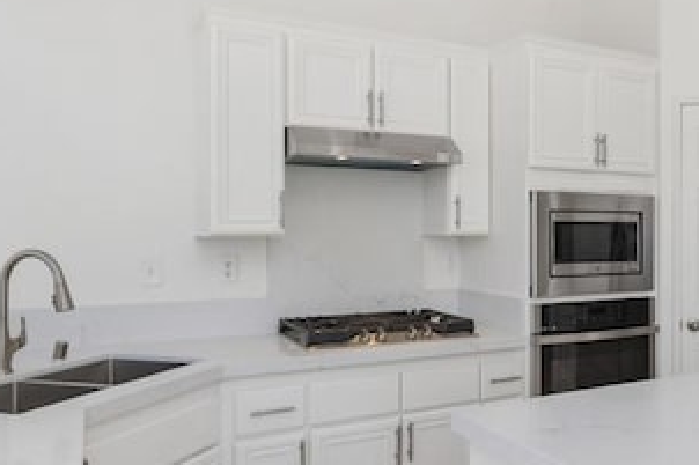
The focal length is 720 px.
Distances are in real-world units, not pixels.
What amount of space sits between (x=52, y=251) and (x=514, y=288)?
1916 millimetres

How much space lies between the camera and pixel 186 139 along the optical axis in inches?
129

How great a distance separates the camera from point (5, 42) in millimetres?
3046

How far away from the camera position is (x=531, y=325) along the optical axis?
3199 mm

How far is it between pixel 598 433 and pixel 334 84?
78.2 inches

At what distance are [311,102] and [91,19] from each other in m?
0.94

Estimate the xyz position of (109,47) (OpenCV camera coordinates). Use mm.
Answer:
(-956, -769, 3177)

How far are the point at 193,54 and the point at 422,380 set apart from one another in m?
1.72

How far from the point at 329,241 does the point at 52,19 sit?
4.77 feet

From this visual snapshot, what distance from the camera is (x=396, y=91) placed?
322 centimetres

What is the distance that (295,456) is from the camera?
284 centimetres

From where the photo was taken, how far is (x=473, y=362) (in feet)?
10.2

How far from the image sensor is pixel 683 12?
133 inches

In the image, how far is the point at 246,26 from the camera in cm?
302

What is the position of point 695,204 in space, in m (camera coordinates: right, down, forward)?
(1.74, -0.14, 3.37)

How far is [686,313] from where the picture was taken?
133 inches

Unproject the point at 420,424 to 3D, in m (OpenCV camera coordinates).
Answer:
(0.31, 0.79, 3.02)

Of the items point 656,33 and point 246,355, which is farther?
point 656,33

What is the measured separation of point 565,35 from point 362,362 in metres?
2.41
